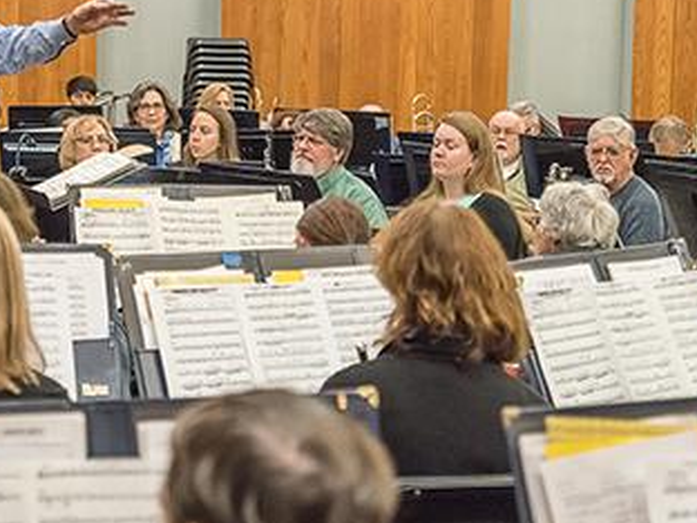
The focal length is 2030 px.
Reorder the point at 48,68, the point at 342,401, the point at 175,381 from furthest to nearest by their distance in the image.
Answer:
the point at 48,68 → the point at 175,381 → the point at 342,401

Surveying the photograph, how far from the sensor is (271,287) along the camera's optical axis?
4.78m

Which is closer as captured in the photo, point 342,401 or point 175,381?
point 342,401

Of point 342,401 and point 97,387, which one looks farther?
point 97,387

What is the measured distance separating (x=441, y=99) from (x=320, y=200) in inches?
385

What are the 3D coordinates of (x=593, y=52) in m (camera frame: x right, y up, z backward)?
(2.00, 1.71, -16.65)

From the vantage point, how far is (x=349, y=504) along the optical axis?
197 cm

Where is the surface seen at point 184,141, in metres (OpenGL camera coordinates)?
(-0.91, 0.66, -11.20)

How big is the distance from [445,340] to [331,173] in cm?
470

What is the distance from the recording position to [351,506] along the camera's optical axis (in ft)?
6.47

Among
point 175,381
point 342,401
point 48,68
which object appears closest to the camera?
point 342,401

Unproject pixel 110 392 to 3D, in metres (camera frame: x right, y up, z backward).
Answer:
(-0.55, -0.30, -4.73)

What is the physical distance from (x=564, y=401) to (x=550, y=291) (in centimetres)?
31

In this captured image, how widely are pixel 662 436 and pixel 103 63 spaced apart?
43.0 ft

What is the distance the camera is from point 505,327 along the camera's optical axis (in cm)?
400

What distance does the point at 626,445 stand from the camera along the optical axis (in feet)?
9.55

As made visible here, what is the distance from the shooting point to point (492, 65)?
52.7ft

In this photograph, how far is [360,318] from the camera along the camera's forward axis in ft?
15.8

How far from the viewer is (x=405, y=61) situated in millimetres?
15871

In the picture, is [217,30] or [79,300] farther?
[217,30]

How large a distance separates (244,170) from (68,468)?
4.87 m

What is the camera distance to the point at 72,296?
188 inches

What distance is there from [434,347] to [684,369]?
123 cm
